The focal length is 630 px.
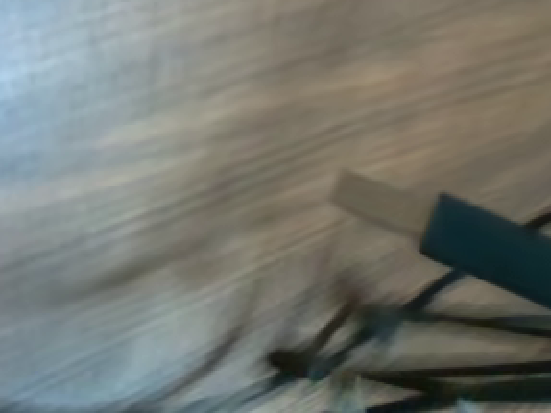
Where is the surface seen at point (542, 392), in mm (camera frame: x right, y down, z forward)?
(141, 99, 309)

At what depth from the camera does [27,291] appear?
178 mm

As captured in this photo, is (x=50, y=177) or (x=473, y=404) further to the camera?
(x=473, y=404)

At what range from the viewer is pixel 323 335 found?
0.752ft

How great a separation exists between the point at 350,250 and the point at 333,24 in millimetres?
80

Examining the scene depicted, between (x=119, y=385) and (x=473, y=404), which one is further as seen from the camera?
(x=473, y=404)

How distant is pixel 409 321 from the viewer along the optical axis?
0.824 feet

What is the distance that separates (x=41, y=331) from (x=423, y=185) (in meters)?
0.142

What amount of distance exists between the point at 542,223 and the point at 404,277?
0.093 m

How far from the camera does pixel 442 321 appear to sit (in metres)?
0.261

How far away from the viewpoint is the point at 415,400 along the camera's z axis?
25.9 centimetres

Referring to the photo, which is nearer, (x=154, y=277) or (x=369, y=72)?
(x=154, y=277)

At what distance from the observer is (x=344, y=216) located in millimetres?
226

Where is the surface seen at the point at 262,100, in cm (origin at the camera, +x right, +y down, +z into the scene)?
(-0.3, -3.3, 20.4)

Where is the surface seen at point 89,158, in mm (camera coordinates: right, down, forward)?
(-48, -13, 181)

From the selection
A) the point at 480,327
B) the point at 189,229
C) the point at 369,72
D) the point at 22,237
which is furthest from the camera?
the point at 480,327

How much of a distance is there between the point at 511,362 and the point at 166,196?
193 mm

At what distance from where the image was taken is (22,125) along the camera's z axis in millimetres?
172

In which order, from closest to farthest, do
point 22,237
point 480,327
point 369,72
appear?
1. point 22,237
2. point 369,72
3. point 480,327

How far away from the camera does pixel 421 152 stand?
0.794 ft

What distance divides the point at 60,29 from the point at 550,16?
0.683 ft

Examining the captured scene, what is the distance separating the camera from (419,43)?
0.233 meters
